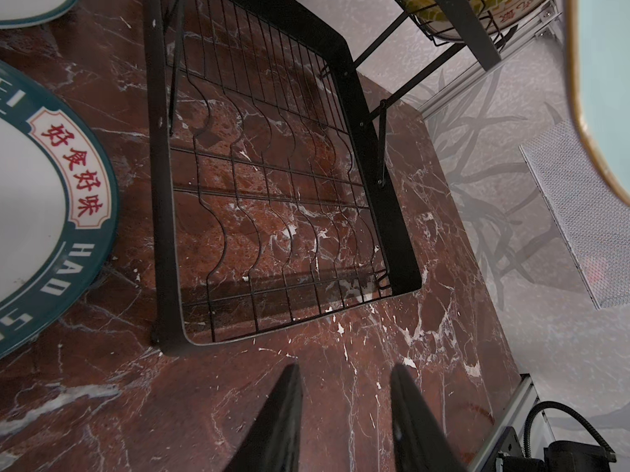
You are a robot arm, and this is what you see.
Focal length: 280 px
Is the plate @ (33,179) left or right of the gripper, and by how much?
left by 21.4 cm
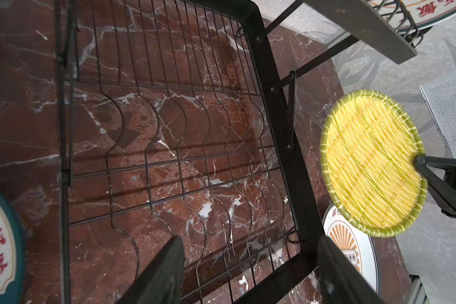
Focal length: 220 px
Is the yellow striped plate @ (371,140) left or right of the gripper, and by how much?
right by 16.0 cm
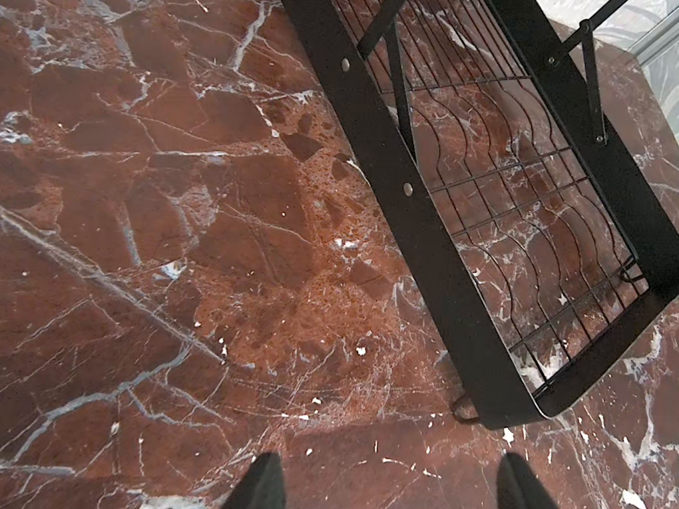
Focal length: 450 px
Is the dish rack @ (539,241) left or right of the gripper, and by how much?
right by 13.9 cm
